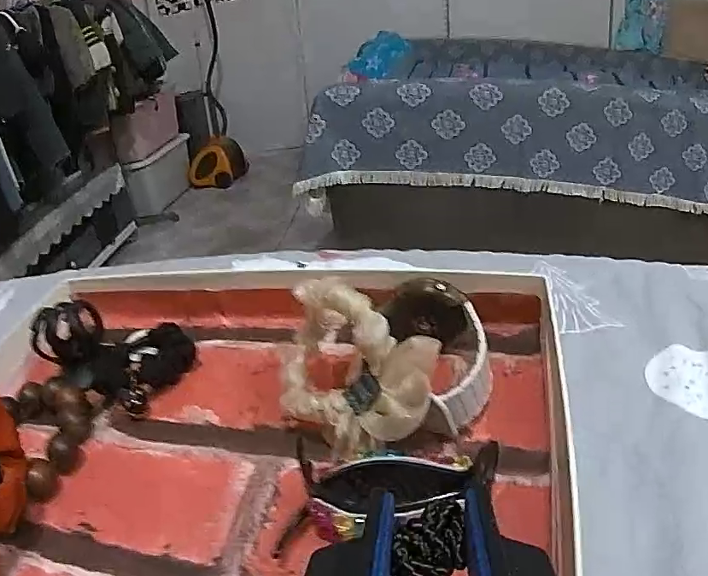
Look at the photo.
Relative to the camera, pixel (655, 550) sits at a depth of 0.152 meters.
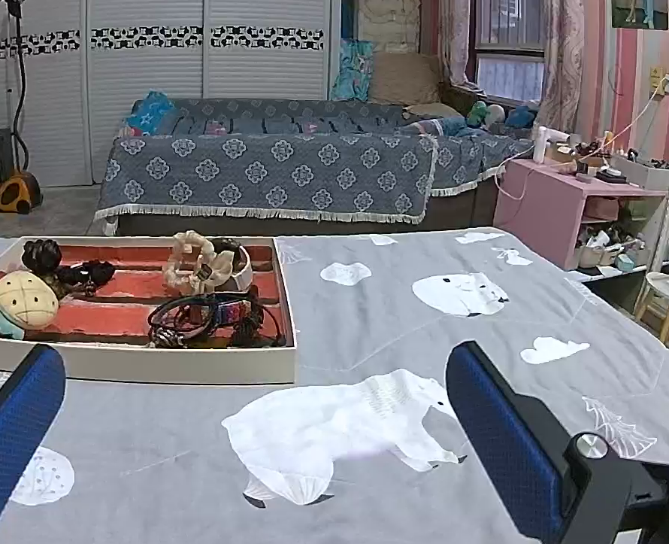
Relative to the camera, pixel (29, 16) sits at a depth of 2.587 meters.
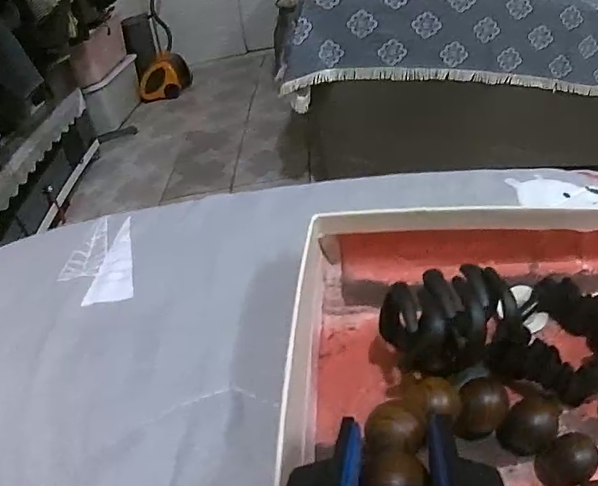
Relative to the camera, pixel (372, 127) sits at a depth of 1.363 meters.
